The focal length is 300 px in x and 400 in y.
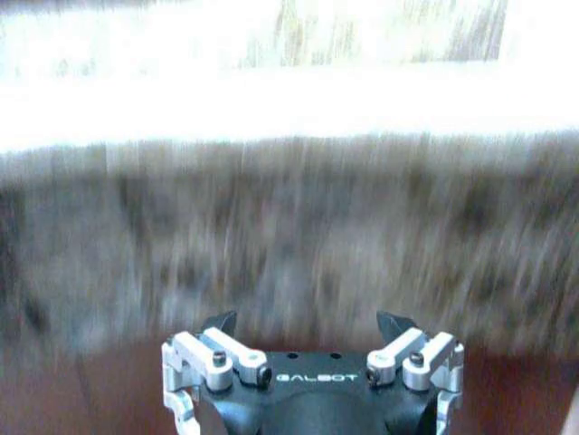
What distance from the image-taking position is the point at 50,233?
31.3 centimetres

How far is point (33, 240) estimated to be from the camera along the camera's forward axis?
308 mm

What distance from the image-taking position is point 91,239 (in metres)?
0.332

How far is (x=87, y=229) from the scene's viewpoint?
32.7 cm

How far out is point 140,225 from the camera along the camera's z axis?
0.339 metres
